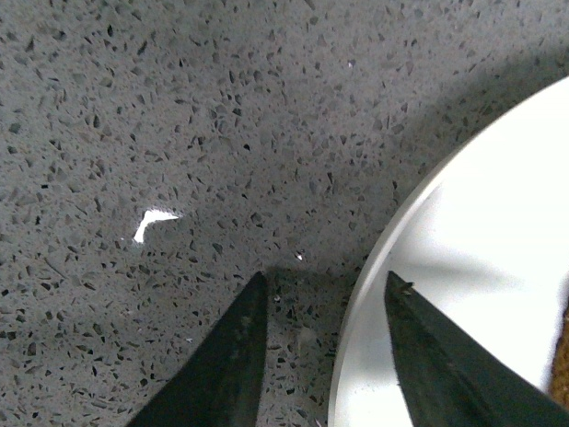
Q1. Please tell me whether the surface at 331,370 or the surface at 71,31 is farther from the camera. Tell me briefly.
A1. The surface at 331,370 lies farther out.

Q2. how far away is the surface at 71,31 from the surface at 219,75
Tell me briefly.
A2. Just about 34 millimeters.

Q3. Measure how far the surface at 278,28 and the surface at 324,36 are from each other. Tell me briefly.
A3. I get 12 millimeters.

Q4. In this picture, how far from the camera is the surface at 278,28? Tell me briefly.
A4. Close to 91 millimeters.

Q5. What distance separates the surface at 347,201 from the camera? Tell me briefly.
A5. It's roughly 99 millimeters from the lens.

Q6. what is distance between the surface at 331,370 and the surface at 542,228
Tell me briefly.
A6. Close to 75 millimeters.

